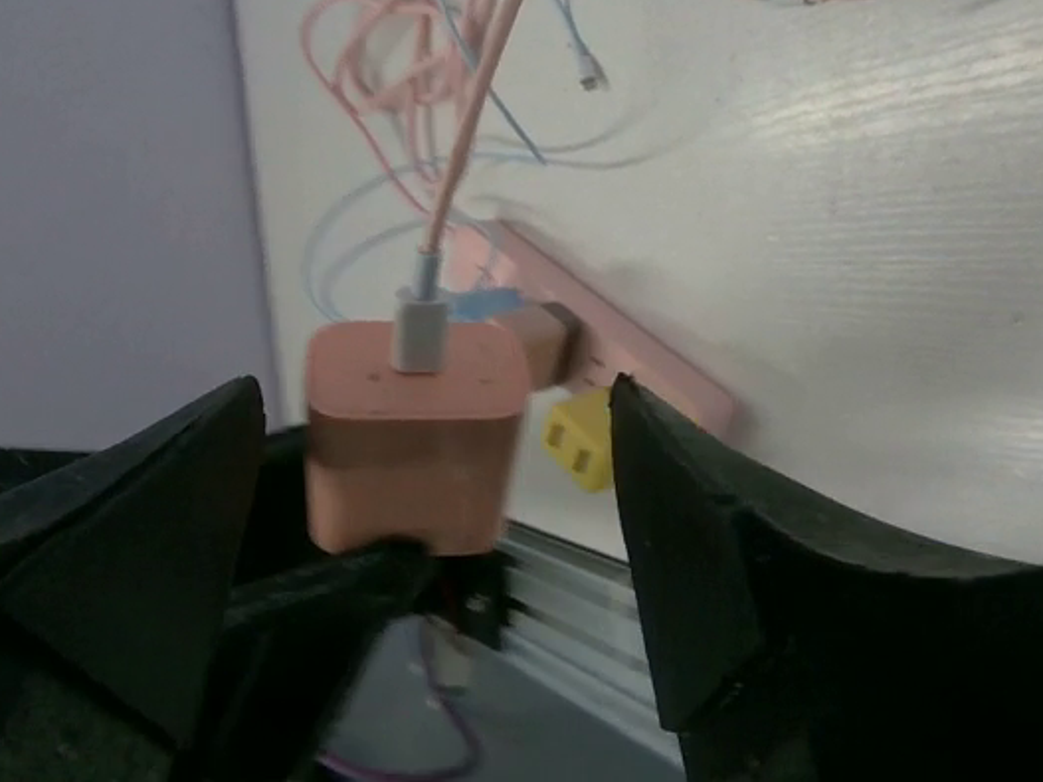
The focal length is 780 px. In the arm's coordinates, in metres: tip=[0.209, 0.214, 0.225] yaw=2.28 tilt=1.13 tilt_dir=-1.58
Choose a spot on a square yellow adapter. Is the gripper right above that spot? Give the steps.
Square yellow adapter: at (574, 434)
Spot straight below the gripper: (433, 399)
Offset right in the image: about -0.120 m (measured parallel to the ground, though from here the point appears right of the landing spot)
Offset up in the image: about -0.081 m
Image right, in the arm's axes = (cos(yaw), sin(yaw)) = (cos(2.28), sin(2.28)) = (-0.651, 0.759)
Image up, in the arm's axes = (-sin(yaw), cos(yaw)) = (-0.759, -0.651)
Move = offset right * image right + offset up * image up = -0.120 * (-0.651, 0.759) + (-0.081) * (-0.759, -0.651) = (0.140, -0.038) m
Goal = tip + move = (0.209, 0.214) + (0.140, -0.038) = (0.349, 0.176) m
Distance to move = sqrt(0.140^2 + (-0.038)^2) = 0.145 m
Lined up (within 0.02 m)? 0.145 >= 0.02, so no
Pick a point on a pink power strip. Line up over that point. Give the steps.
Pink power strip: at (618, 345)
Spot straight below the gripper: (433, 399)
Offset right in the image: about -0.143 m (measured parallel to the ground, though from here the point appears right of the landing spot)
Offset up in the image: about -0.054 m (measured parallel to the ground, though from here the point appears above the landing spot)
Image right, in the arm's axes = (cos(yaw), sin(yaw)) = (cos(2.28), sin(2.28)) = (-0.651, 0.759)
Image up, in the arm's axes = (-sin(yaw), cos(yaw)) = (-0.759, -0.651)
Move = offset right * image right + offset up * image up = -0.143 * (-0.651, 0.759) + (-0.054) * (-0.759, -0.651) = (0.134, -0.073) m
Goal = tip + move = (0.209, 0.214) + (0.134, -0.073) = (0.343, 0.141) m
Distance to move = sqrt(0.134^2 + (-0.073)^2) = 0.153 m
Lined up already (within 0.02 m)? 0.153 >= 0.02, so no
